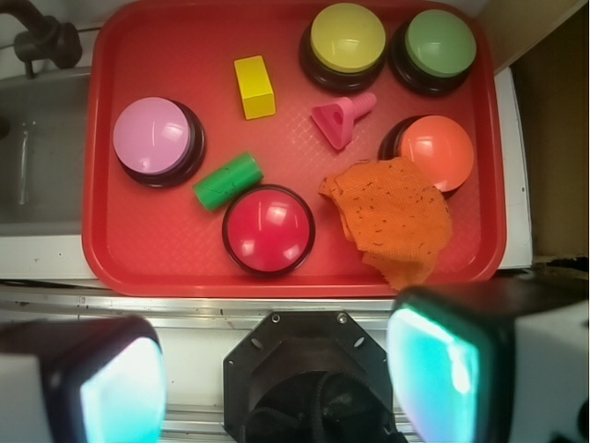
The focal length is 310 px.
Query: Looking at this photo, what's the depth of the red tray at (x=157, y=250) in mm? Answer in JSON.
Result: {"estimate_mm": 303}
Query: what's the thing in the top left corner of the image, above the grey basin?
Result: a small toy faucet
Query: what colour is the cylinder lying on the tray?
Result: The cylinder is green.
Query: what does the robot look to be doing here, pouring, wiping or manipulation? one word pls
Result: Manipulation
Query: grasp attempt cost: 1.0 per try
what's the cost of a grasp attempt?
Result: 1.0 per try
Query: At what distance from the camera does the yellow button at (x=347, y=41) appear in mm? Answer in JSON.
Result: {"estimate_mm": 274}
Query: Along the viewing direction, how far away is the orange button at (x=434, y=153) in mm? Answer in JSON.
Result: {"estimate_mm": 273}
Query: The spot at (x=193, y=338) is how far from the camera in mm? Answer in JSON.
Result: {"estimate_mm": 296}
